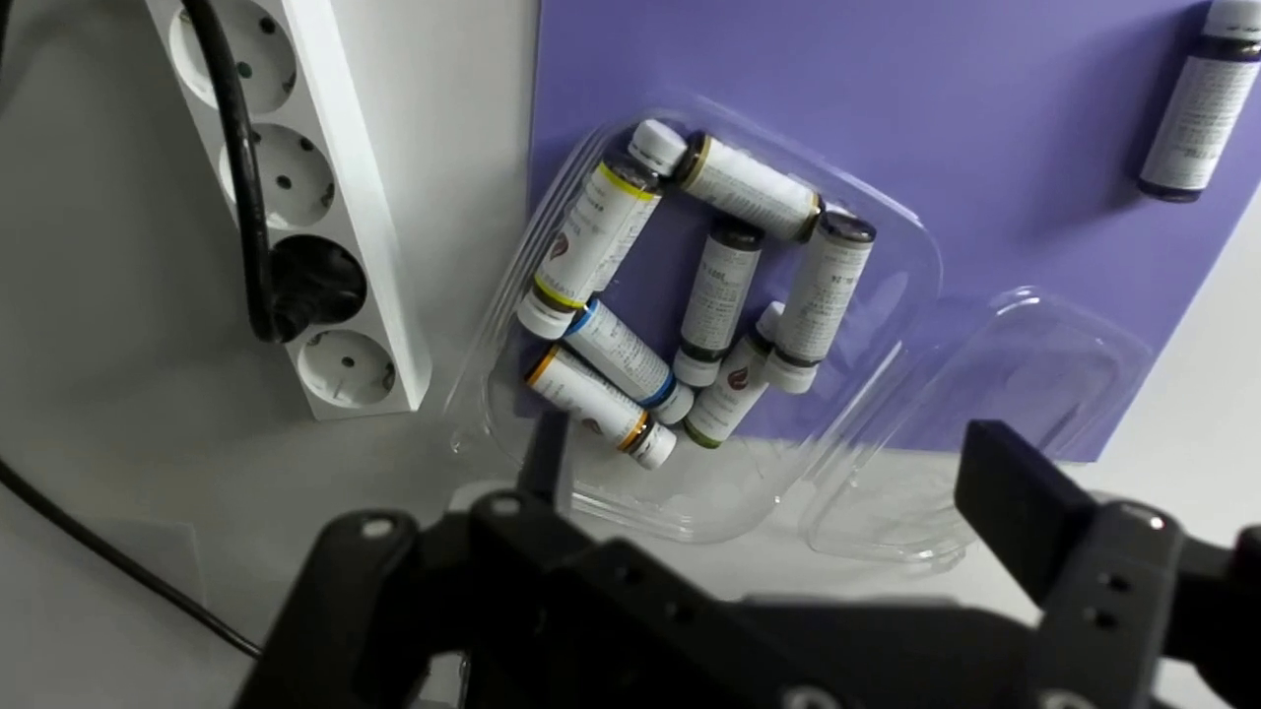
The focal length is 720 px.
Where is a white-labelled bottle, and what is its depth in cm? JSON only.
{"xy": [838, 249], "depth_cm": 28.7}
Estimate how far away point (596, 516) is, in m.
0.414
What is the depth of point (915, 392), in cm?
37.8
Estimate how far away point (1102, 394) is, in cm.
38.6
